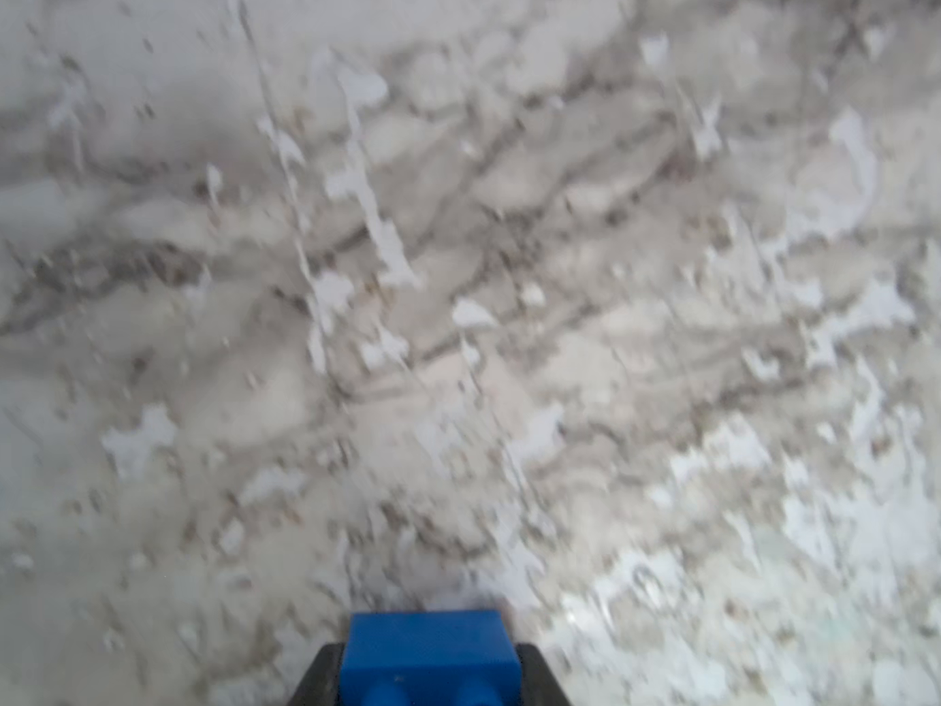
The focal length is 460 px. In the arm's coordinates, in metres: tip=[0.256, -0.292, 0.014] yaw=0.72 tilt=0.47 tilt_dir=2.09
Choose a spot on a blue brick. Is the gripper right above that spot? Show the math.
Blue brick: at (430, 703)
Going straight down, the gripper lands at: (421, 663)
Offset right in the picture ≈ -0.001 m
Offset up in the picture ≈ 0.003 m
Picture right, in the arm's axes = (cos(yaw), sin(yaw)) = (cos(0.72), sin(0.72)) = (0.752, 0.659)
Picture up, in the arm's axes = (-sin(yaw), cos(yaw)) = (-0.659, 0.752)
Move = offset right · picture right + offset up · picture up = -0.001 · (0.752, 0.659) + 0.003 · (-0.659, 0.752) = (-0.003, 0.002) m
Goal = tip + move = (0.256, -0.292) + (-0.003, 0.002) = (0.253, -0.290) m
Length of the move = √((-0.003)² + 0.002²) = 0.004 m
Lined up (within 0.02 m)? 0.004 < 0.02, so yes
